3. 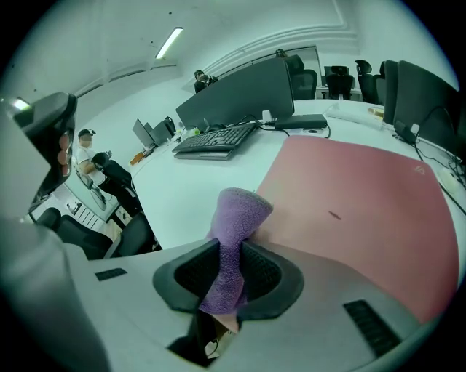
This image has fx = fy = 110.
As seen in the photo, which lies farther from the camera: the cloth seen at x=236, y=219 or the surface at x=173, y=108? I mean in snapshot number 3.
surface at x=173, y=108
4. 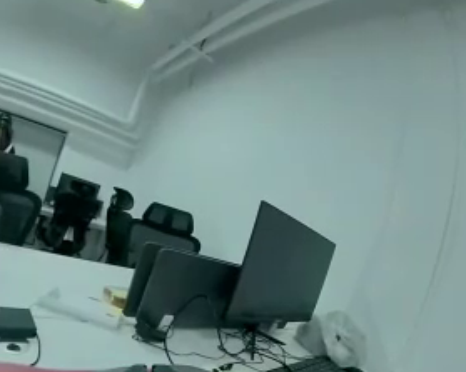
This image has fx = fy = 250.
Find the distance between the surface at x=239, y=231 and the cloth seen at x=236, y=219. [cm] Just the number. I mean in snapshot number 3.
1.2
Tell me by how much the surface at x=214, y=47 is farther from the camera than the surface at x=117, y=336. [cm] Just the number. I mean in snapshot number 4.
202.1
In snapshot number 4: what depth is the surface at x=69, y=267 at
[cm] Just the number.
84.6
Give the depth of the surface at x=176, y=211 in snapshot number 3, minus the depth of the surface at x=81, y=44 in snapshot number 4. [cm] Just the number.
-246.4
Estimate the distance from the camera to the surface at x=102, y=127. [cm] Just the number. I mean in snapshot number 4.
318.1
